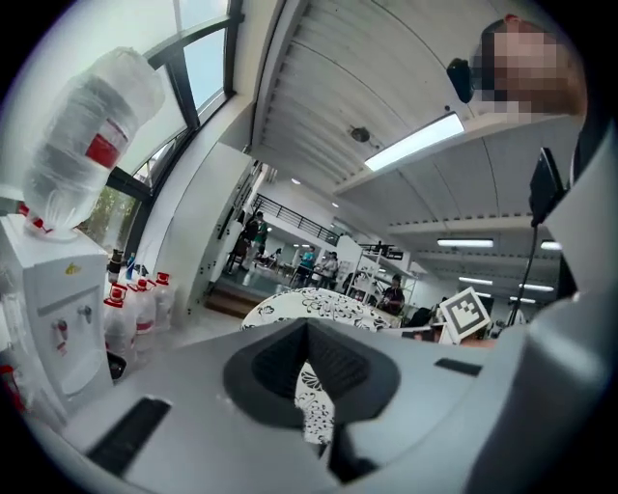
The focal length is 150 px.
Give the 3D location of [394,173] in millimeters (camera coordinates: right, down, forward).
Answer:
(1394, -1212, 1999)

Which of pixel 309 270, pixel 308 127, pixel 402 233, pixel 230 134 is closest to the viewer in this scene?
pixel 230 134

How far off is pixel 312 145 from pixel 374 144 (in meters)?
0.990

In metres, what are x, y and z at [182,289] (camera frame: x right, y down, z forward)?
(-1.153, 0.386, 1.089)

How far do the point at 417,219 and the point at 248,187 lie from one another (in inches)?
137.96

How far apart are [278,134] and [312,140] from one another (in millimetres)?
609

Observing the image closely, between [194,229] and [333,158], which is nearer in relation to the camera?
[194,229]

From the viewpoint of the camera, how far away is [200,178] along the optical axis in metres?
1.127

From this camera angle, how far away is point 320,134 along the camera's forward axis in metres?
1.855

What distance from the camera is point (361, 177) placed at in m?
2.216

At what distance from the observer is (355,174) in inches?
95.68

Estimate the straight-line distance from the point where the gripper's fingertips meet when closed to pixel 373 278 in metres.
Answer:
3.279

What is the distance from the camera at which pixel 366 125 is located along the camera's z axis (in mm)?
1442

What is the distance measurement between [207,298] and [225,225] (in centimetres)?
113.1

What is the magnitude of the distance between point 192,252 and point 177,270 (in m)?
0.232

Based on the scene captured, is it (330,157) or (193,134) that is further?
(330,157)

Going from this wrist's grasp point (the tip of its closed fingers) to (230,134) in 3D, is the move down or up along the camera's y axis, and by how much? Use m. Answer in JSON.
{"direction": "up", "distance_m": 1.383}

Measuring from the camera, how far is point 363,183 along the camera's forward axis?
102.09 inches

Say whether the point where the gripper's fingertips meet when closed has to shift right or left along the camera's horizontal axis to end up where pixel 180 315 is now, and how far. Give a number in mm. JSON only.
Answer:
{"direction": "left", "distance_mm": 1225}

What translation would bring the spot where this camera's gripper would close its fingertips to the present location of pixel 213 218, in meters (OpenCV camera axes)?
(-0.869, -0.329, 1.091)

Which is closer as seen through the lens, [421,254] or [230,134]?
[230,134]

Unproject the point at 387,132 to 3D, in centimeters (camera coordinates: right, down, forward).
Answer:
(99.5, -144.3, 140.3)

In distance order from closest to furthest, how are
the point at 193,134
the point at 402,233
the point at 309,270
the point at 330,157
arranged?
the point at 193,134 < the point at 330,157 < the point at 402,233 < the point at 309,270

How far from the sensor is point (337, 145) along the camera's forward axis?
6.375 ft

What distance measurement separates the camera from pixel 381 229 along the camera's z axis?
3703mm

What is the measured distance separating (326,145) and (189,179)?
196.5 centimetres

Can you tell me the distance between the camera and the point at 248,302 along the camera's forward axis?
2.223 meters
